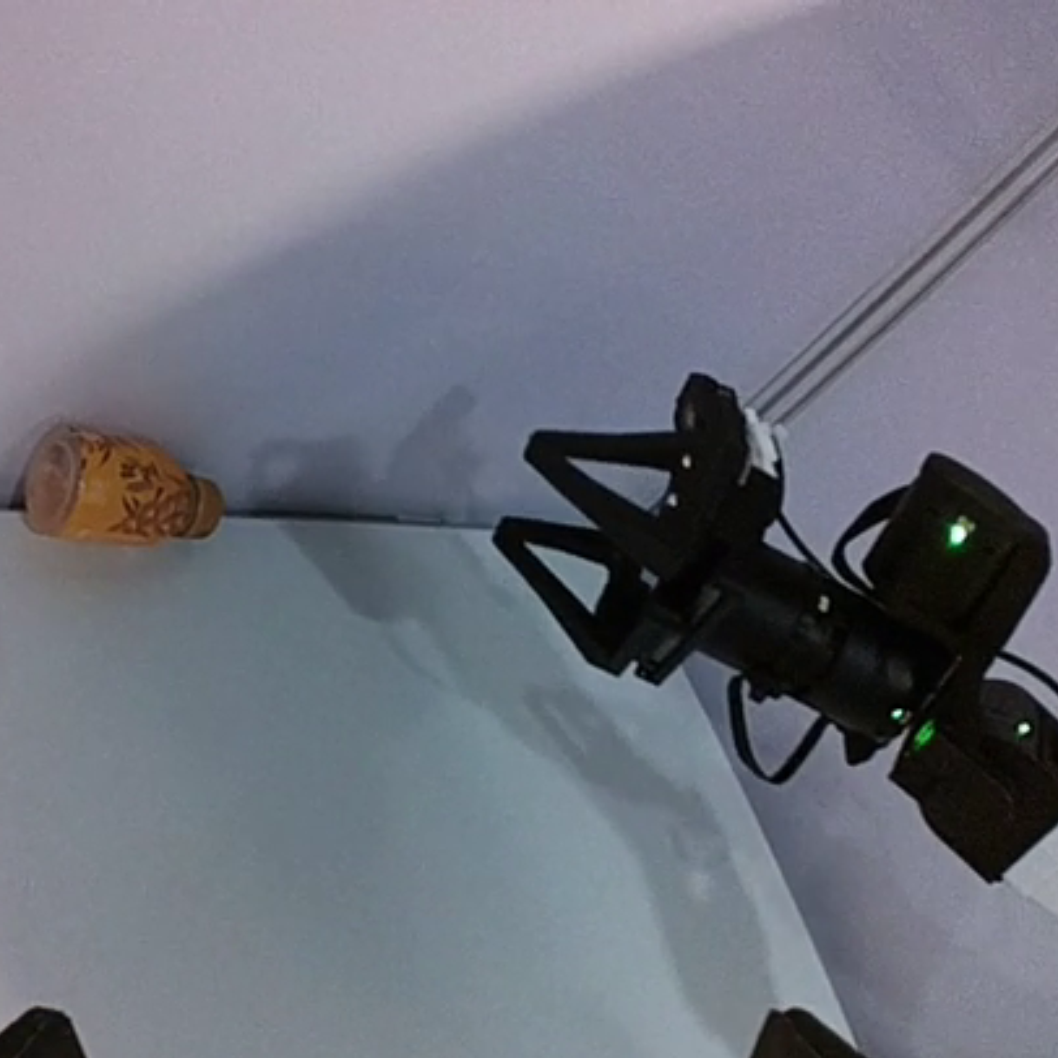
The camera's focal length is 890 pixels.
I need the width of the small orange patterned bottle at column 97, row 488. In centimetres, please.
6.0
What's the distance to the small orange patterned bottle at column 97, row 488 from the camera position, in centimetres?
46.1
